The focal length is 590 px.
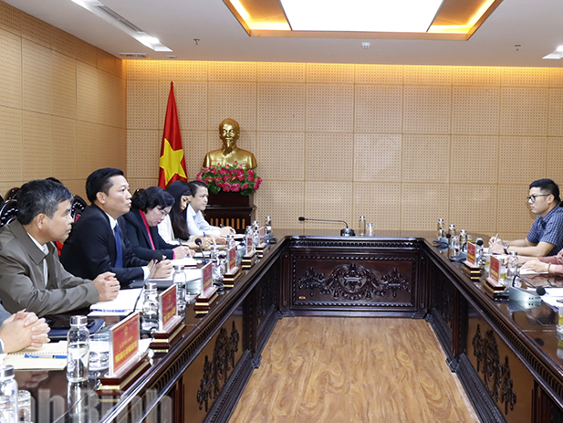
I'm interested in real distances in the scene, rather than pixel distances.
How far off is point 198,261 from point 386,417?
1.41m

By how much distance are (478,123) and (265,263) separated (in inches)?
178

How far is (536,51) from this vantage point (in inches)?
238

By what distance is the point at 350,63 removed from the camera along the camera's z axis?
290 inches

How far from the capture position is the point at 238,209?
23.4 feet

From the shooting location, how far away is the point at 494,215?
748 cm

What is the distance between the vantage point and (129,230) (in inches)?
168

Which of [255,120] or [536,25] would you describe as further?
[255,120]

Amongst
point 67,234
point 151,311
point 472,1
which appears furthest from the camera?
point 472,1

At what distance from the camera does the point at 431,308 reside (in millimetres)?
5274

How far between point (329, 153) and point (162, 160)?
6.95 feet

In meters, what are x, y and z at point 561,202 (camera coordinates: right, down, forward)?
(2.42, -0.08, 4.83)

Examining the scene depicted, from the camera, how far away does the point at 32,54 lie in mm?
5568

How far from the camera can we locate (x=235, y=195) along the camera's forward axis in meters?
7.19

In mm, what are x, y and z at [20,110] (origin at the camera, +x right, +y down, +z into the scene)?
(-2242, -881, 5388)

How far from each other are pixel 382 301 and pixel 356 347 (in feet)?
3.40

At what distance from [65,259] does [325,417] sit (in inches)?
66.0

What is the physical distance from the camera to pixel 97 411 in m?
1.44

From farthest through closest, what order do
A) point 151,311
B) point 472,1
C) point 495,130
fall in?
point 495,130 → point 472,1 → point 151,311

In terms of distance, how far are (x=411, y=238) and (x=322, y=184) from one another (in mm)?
2536

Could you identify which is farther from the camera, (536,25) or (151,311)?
(536,25)

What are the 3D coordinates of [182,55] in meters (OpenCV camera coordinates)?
(-1.13, -1.82, 7.01)
